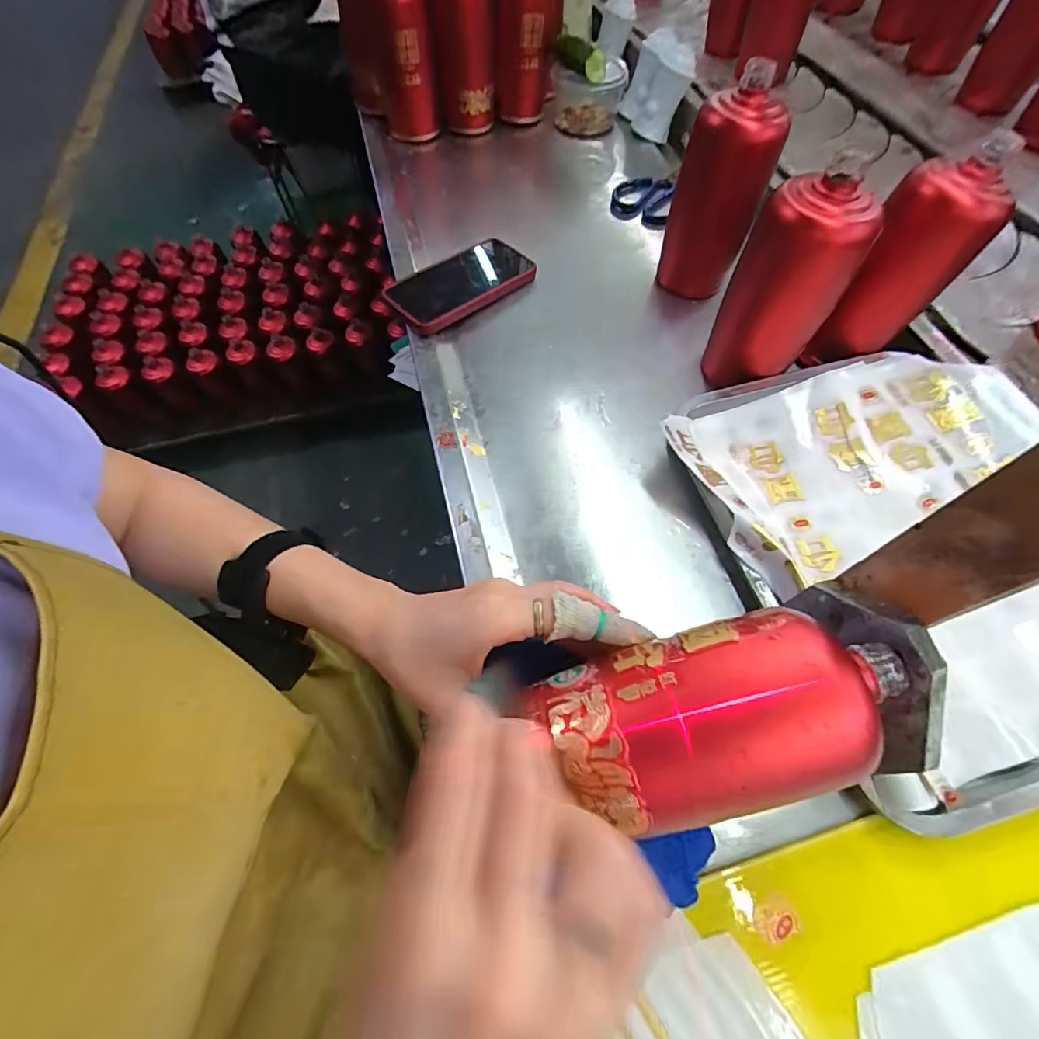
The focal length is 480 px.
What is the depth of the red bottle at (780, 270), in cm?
40.2
